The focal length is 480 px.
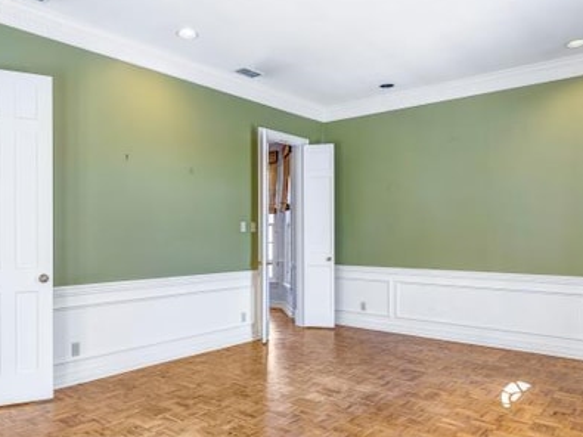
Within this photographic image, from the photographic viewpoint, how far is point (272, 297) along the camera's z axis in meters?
8.45

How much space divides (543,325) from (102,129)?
15.5ft

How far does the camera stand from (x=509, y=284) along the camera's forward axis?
531cm

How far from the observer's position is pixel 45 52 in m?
3.74

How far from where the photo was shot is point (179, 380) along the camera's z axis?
3982mm

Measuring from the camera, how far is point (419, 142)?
5.97 metres

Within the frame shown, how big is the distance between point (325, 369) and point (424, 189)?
105 inches

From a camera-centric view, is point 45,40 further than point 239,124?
No

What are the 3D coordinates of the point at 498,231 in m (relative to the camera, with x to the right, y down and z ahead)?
(2.25, 0.15, 5.42)

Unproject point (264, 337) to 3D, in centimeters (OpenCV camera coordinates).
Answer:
(-31, 136, 543)

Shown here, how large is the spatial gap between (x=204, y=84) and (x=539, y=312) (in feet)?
13.8

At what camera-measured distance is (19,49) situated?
3590mm

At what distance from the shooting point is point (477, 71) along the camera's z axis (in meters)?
5.32

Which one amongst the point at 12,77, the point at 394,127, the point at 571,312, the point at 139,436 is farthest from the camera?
the point at 394,127

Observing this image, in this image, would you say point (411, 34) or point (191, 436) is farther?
point (411, 34)

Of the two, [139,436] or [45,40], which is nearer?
[139,436]

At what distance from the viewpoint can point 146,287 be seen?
14.5 feet

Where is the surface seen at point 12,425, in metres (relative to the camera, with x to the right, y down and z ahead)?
(-1.80, 1.34, 2.93)

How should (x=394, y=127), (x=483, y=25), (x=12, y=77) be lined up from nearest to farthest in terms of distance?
(x=12, y=77) < (x=483, y=25) < (x=394, y=127)

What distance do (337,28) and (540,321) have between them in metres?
3.58

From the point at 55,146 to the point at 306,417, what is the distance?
283 cm

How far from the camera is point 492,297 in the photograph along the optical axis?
17.8ft

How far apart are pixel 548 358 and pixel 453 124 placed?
2.70m
